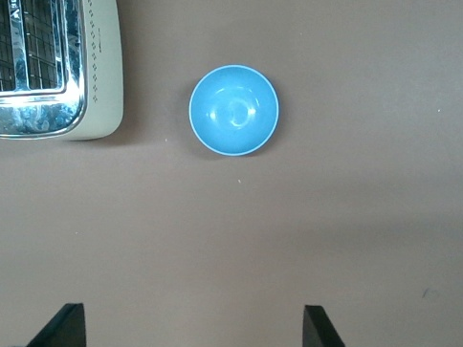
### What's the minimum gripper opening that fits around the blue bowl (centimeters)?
13.5 cm.

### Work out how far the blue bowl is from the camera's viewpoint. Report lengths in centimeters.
58.5 cm.

